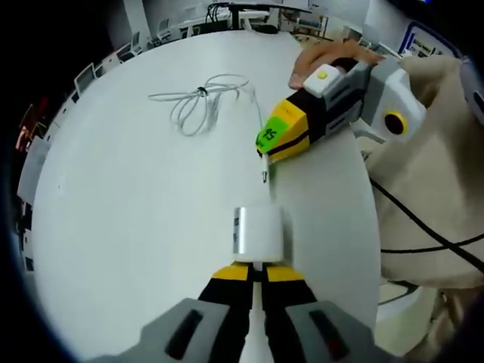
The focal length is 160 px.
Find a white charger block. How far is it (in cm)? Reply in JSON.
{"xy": [258, 224], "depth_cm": 9.8}
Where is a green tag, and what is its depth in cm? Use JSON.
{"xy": [274, 128], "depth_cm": 12.4}
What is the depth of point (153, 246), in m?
0.13
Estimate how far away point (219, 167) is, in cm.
16.3
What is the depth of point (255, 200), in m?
0.15
